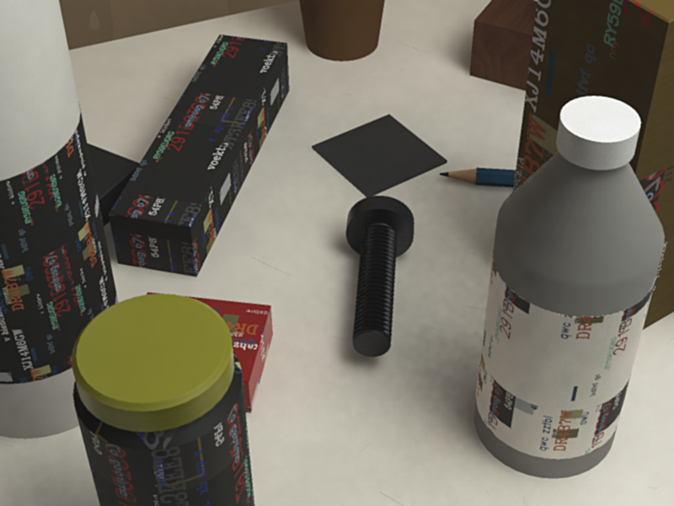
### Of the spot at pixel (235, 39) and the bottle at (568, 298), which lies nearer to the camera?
bottle at (568, 298)

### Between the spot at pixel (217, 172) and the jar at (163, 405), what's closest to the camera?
jar at (163, 405)

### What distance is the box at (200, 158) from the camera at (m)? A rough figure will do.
0.63

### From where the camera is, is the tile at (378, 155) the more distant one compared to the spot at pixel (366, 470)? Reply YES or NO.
YES.

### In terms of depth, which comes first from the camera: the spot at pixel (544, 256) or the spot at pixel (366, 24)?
spot at pixel (544, 256)

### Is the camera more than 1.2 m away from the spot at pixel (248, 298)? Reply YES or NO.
NO.

